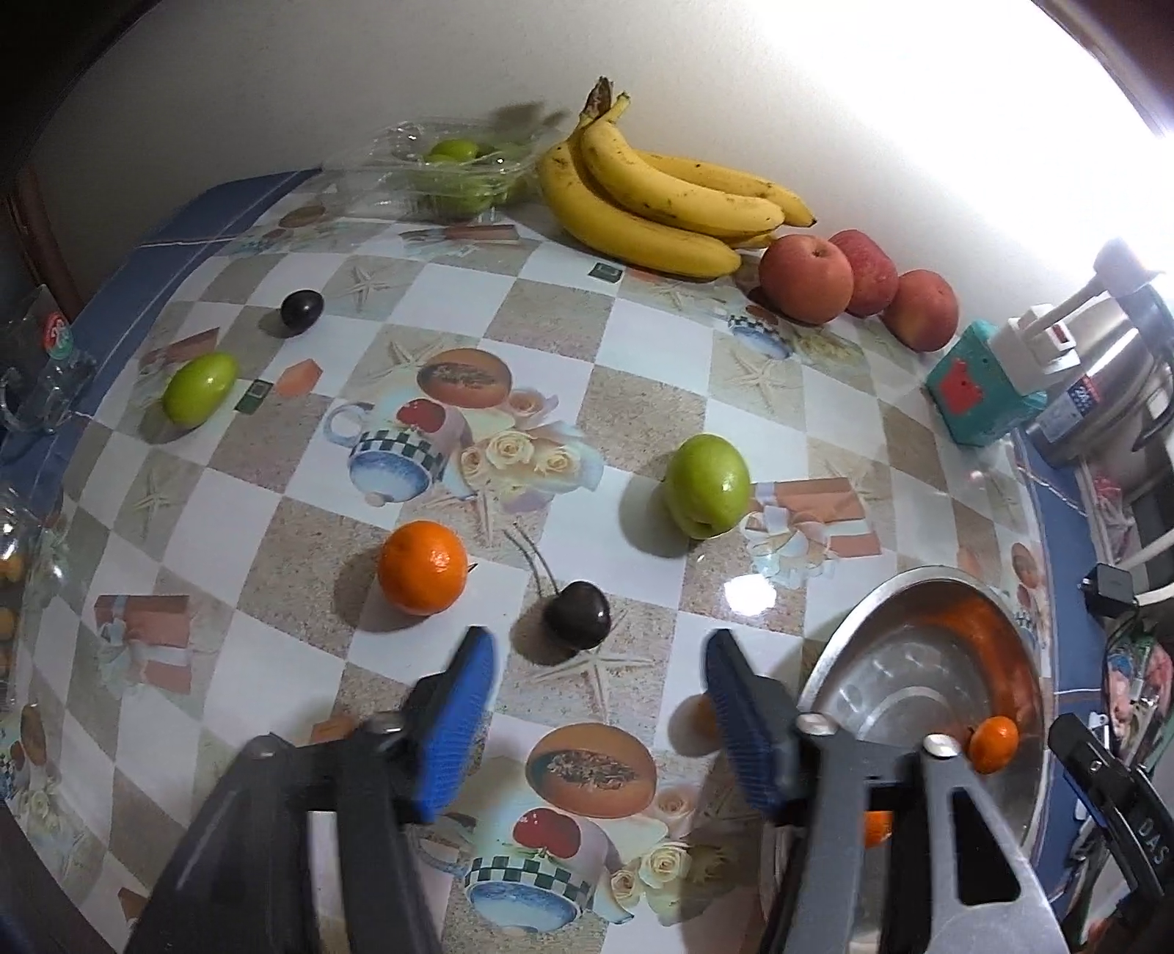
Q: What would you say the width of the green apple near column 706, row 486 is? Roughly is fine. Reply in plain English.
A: The physical width of the green apple near column 706, row 486 comes out to 42 mm.
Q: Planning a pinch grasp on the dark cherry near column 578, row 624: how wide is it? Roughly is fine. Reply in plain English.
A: The dark cherry near column 578, row 624 is roughly 26 mm across.
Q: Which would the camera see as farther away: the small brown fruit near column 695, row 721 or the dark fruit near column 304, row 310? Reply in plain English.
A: Comparing how far the small brown fruit near column 695, row 721 and the dark fruit near column 304, row 310 are from the camera, the farther is the dark fruit.
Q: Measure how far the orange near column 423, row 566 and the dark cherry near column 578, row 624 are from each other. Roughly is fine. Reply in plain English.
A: Going straight from the orange near column 423, row 566 to the dark cherry near column 578, row 624 covers 63 mm.
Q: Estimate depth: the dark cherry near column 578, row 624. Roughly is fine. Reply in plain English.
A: The camera is separated from the dark cherry near column 578, row 624 by 169 mm.
